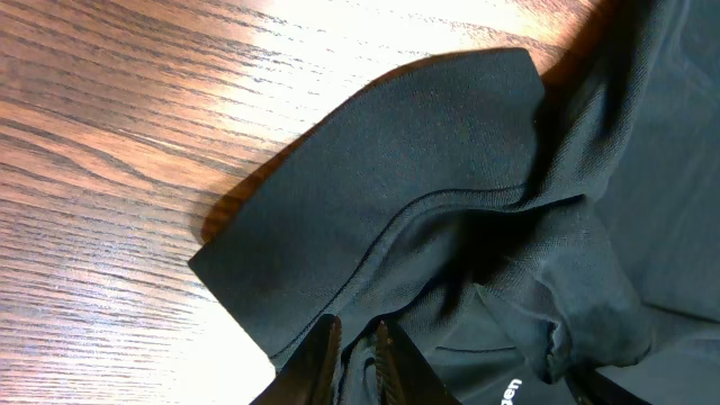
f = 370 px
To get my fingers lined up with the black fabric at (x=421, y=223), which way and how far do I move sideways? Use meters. Approximately 0.028 m to the right.
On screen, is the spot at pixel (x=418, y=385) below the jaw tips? Yes.
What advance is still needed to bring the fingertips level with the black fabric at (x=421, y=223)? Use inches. Estimated 2.9 in.
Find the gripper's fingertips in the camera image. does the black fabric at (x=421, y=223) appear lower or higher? The black fabric at (x=421, y=223) is higher in the camera image.
